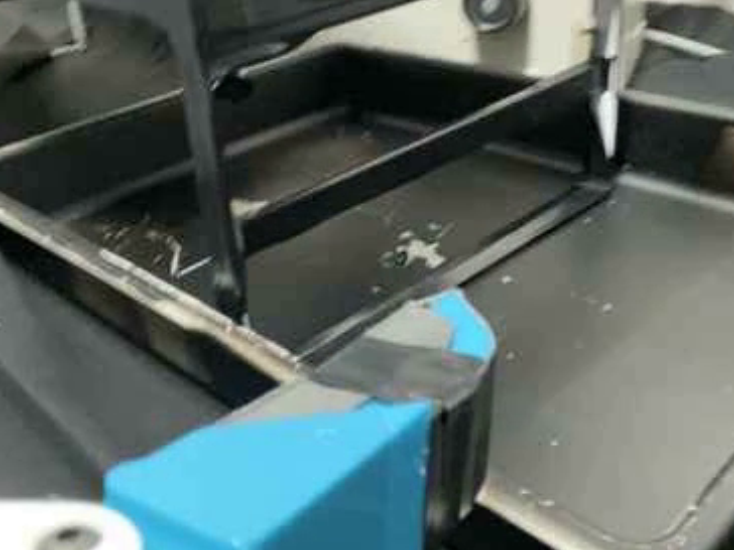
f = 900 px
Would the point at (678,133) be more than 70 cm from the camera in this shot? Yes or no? no
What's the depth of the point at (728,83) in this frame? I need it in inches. I'd estimate 23.4 in.
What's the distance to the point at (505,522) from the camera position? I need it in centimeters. 22.6 cm, roughly.
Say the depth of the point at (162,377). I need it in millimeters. That's 351 mm.
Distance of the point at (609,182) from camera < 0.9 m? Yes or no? yes
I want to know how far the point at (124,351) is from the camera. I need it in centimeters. I'd say 36.8 cm.
